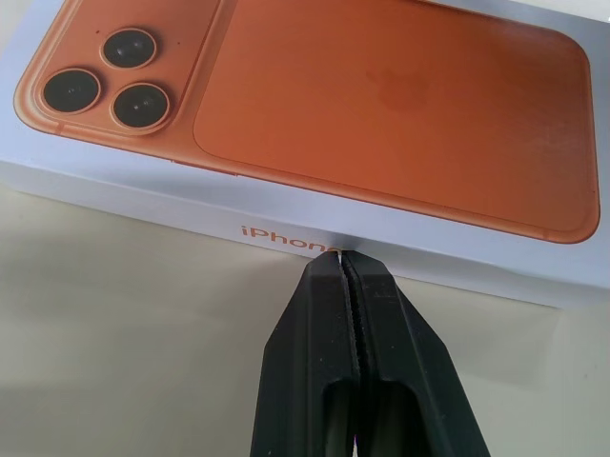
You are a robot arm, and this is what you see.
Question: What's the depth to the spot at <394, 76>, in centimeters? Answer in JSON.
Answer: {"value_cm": 9.9}

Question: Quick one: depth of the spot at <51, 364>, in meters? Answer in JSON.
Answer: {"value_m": 0.094}

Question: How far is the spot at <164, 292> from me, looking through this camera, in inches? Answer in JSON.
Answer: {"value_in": 4.0}

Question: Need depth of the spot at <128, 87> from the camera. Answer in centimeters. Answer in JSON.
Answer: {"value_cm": 9.5}

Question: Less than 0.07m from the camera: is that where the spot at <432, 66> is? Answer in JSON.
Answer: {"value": false}

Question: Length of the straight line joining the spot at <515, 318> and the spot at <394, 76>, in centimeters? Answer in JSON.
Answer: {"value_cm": 7.7}

